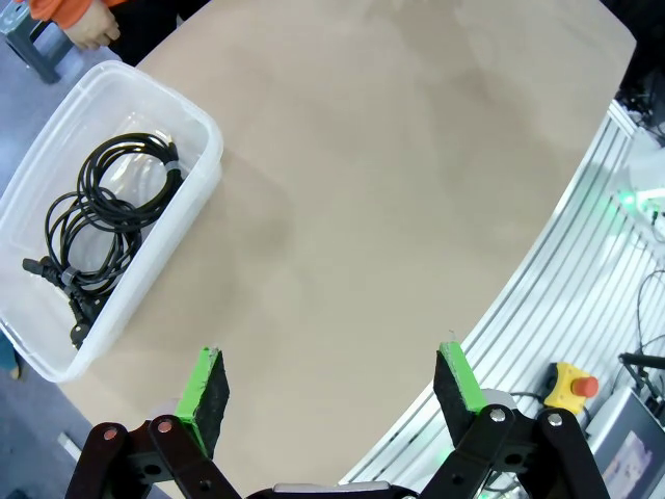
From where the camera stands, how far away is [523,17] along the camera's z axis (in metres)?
0.50

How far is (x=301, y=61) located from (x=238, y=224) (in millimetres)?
240

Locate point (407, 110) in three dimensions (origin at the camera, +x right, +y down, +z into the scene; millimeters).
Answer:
(102, -194, 470)

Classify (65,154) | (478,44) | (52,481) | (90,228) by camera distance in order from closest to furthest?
(65,154) < (90,228) < (478,44) < (52,481)

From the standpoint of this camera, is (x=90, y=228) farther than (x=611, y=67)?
No

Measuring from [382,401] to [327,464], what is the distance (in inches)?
4.26

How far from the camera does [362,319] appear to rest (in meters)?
0.45

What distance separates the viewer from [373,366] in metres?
0.44

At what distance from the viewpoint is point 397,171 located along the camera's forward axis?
46.2cm

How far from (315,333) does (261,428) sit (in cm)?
13.9

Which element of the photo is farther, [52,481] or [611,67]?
[52,481]

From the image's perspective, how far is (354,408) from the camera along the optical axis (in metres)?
0.43

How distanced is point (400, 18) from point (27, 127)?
182.2 cm

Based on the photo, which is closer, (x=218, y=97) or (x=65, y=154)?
(x=65, y=154)

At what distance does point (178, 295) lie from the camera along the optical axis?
0.43m

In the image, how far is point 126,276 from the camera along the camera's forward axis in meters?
0.32

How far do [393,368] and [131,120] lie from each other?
470mm

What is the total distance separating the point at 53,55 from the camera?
1278 mm

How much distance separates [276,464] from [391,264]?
0.29 m

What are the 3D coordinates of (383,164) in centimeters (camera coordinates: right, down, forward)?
(6.6, -11.5, 46.2)

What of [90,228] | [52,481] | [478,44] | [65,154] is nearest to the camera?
[65,154]

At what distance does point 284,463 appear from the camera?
1.391 ft

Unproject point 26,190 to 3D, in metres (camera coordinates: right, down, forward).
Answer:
(-0.367, -0.079, 0.343)
